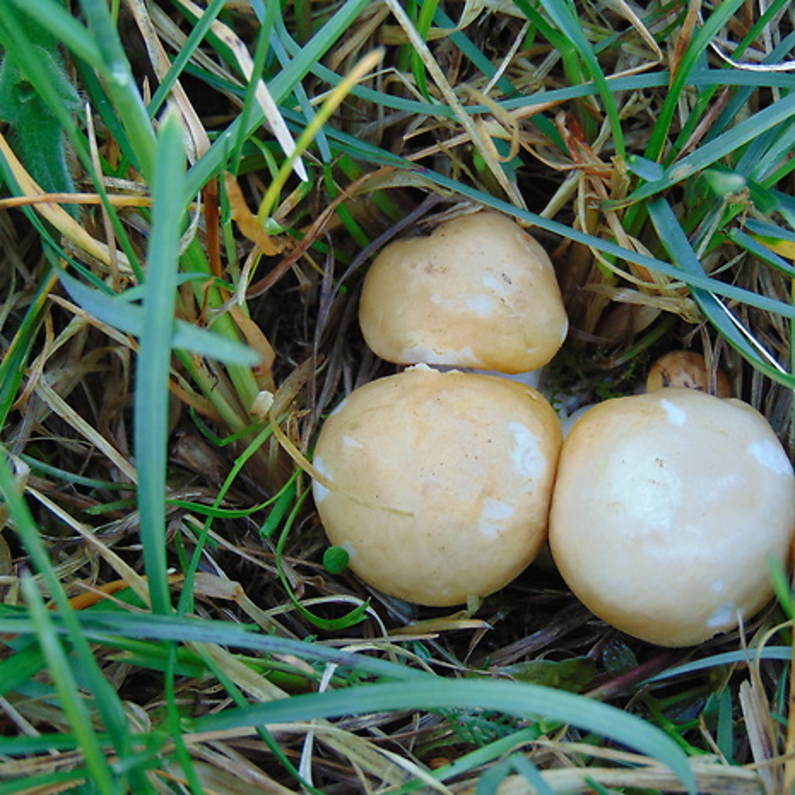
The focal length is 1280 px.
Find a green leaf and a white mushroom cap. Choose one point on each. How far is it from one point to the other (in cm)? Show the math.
Green leaf: at (137, 325), depth: about 18.0 cm
White mushroom cap: at (672, 515), depth: about 21.0 cm
Gap in the image plane: about 8.4 cm
Depth gap = 21.0 - 18.0 = 3.0 cm
Total distance = sqrt(gap in the image plane^2 + depth gap^2) = sqrt(8.4^2 + 3.0^2) = 8.9 cm
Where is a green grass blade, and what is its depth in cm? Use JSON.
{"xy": [158, 358], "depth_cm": 17.4}
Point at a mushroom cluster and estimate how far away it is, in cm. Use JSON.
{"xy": [513, 465], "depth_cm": 22.2}
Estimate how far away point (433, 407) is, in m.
0.222
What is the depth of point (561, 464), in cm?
22.6
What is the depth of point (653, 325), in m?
0.264
